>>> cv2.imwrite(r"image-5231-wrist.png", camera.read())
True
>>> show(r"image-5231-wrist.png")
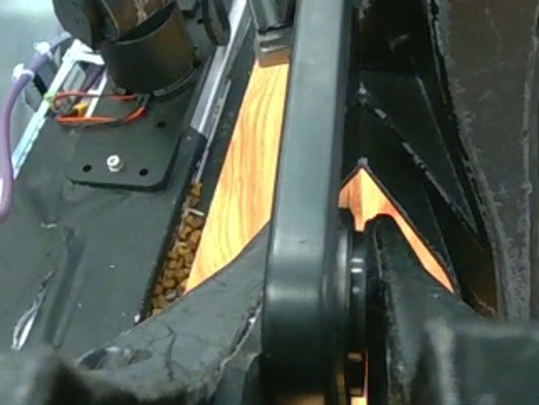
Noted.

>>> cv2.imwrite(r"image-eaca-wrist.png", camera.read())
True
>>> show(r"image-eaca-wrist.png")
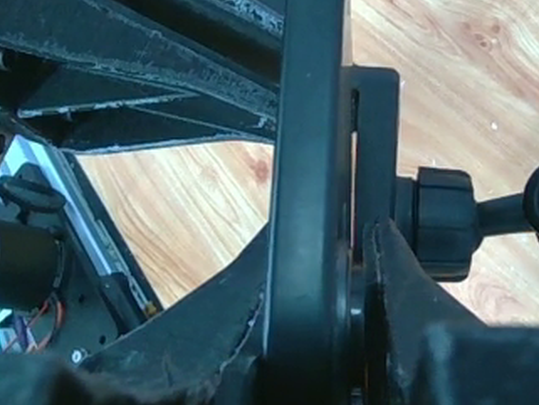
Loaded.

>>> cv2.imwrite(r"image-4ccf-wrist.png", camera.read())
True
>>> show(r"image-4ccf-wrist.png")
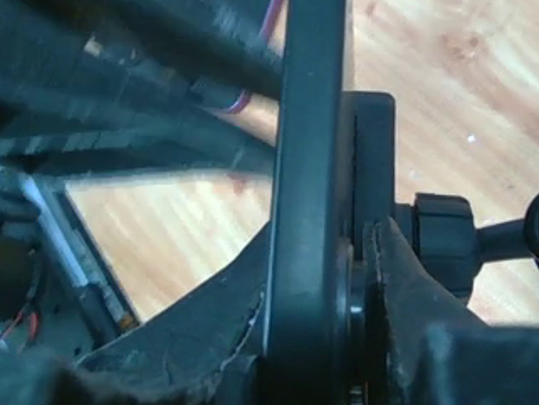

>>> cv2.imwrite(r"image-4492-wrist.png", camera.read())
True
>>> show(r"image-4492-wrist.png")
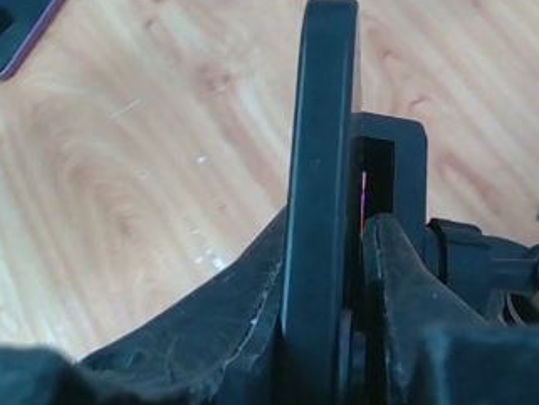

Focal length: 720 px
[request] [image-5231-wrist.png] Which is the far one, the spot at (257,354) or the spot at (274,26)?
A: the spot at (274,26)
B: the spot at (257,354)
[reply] A: the spot at (274,26)
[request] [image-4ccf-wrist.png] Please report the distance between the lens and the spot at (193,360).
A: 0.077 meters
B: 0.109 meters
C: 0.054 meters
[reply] A: 0.077 meters
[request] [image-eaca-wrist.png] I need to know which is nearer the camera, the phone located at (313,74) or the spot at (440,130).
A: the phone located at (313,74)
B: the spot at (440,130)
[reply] A: the phone located at (313,74)
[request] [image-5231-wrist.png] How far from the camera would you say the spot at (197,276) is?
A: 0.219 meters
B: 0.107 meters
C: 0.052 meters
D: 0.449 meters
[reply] D: 0.449 meters
